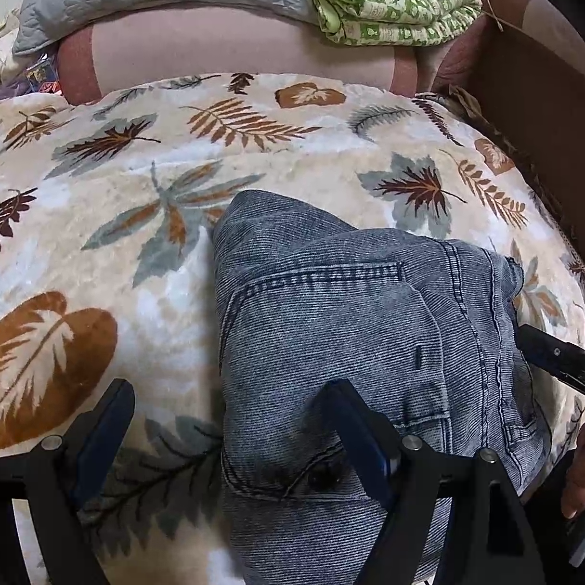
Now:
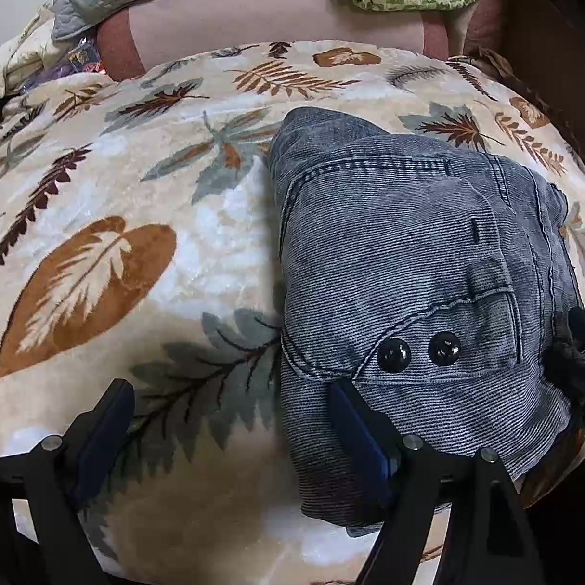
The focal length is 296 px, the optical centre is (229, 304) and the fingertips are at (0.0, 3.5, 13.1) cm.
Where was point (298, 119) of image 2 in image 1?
[248, 205]
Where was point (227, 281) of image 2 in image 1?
[168, 385]
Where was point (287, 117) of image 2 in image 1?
[236, 196]
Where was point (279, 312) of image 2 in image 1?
[217, 422]
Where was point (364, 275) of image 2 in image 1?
[298, 405]
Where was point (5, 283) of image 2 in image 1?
out of view
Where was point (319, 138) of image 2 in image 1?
[268, 238]
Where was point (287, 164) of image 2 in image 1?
[230, 269]
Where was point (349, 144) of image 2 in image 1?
[298, 250]
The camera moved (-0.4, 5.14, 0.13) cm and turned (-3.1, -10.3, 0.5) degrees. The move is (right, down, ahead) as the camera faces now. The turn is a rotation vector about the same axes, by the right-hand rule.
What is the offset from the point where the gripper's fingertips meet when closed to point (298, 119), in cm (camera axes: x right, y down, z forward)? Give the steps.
Match in image 1: (248, 205)
Lens distortion: too large to triangulate
Depth by eye: about 17.0 cm
Right of the camera: about 4.8 cm
Down from the camera: about -12.7 cm
Offset = (right, down, depth) - fingertips = (4.8, -12.7, 17.0) - (0.0, 3.5, 13.1) = (4.8, -16.2, 3.9) cm
Between the fingers? no
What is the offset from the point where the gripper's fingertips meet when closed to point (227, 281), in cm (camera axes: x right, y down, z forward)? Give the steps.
Match in image 1: (168, 385)
Lens distortion: small
Corrected for the turn = (168, 385) rotated by (3.1, 10.3, -0.5) degrees = (223, 367)
Parallax in y = 367 - 281 = 86 px
Pixels from centre = 367 - 304 = 63 px
Depth = (focal length * move down - pixels from centre * move ahead) / parallax = (296 * 5.14 - 63 * 0.13) / 86 = (1521.44 - 8.19) / 86 = 1513.25 / 86 = 17.6 cm
Right of the camera = (x - centre x) * depth / focal length = (227 - 229) * 17.6 / 296 = -0.1 cm
Down from the camera = (y - centre y) * depth / focal length = (281 - 304) * 17.6 / 296 = -1.4 cm
Offset = (right, down, depth) - fingertips = (-0.1, -1.4, 17.6) - (0.0, 3.5, 13.1) = (-0.1, -4.9, 4.5) cm
Between the fingers? no
